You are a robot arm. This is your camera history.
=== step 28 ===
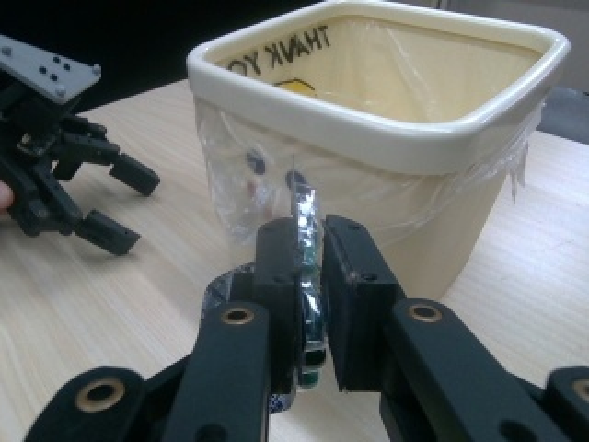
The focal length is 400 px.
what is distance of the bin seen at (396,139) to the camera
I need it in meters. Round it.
0.14
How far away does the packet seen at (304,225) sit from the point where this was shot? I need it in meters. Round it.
0.10
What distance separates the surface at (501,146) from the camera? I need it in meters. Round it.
0.18
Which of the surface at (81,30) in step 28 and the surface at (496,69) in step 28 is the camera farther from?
surface at (81,30) in step 28
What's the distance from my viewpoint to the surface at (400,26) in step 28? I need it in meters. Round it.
0.28
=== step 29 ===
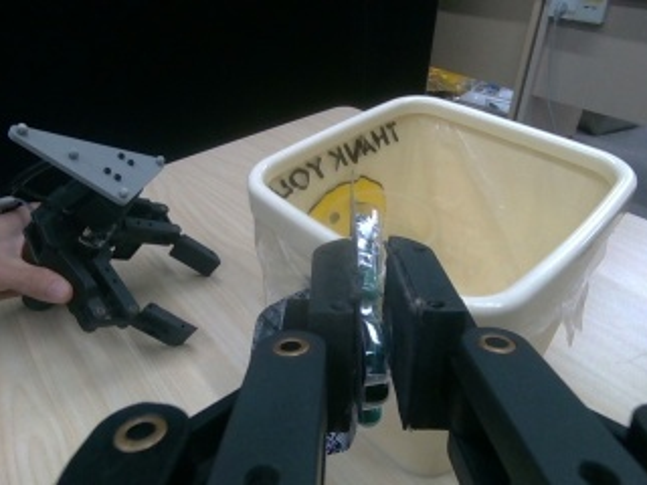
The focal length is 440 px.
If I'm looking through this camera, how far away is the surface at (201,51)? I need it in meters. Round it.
0.98
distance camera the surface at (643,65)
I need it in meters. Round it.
1.32
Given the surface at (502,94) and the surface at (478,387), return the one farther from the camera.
surface at (502,94)
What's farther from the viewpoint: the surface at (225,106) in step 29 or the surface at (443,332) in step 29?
surface at (225,106) in step 29
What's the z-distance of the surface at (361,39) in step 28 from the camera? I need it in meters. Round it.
0.30
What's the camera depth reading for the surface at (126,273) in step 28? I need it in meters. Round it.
0.29
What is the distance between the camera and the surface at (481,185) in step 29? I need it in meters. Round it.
0.30
